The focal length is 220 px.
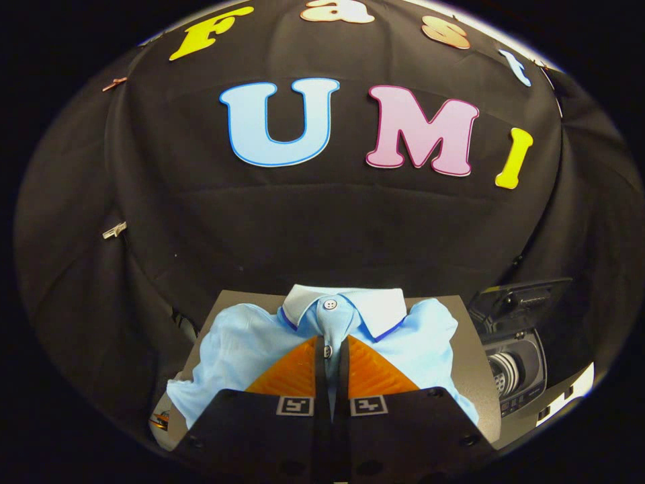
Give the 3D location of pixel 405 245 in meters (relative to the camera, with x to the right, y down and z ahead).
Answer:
(0.298, 0.013, 0.753)

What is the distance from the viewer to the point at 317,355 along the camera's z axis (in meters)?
0.114

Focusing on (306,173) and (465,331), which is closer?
(465,331)

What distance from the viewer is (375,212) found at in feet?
2.234

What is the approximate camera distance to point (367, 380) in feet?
0.277

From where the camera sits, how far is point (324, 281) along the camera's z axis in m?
0.840

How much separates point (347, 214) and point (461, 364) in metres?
0.576

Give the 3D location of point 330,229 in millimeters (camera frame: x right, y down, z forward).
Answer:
(27, -46, 714)

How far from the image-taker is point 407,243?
74.8cm

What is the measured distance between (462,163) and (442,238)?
0.330m

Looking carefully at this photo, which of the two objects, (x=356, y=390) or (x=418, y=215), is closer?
(x=356, y=390)

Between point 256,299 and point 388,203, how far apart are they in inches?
20.82

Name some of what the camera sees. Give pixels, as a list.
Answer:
- open washing machine (514, 370)
- blue shirt (249, 343)

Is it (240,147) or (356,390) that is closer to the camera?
(356,390)

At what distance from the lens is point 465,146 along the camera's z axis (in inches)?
21.36

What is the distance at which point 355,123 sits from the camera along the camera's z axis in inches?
20.69

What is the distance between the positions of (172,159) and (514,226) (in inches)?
53.83

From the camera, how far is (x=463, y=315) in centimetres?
24.4
